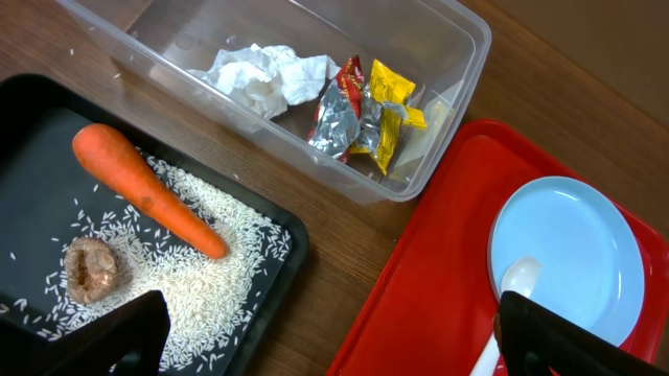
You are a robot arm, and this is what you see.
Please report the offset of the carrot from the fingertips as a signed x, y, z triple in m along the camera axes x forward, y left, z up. (0.168, 0.176, 0.059)
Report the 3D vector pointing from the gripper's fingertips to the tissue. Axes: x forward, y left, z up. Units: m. (0.190, 0.055, 0.126)
